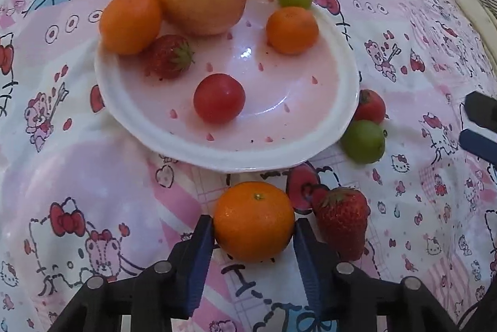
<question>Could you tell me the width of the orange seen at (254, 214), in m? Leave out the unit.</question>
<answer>0.039</answer>
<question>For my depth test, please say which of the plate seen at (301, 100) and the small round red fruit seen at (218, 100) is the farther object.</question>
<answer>plate</answer>
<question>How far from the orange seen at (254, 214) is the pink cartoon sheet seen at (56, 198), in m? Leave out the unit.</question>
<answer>0.117</answer>
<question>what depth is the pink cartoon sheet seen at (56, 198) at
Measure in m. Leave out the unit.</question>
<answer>0.101</answer>
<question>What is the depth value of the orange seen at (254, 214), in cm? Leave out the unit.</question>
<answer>10.5</answer>
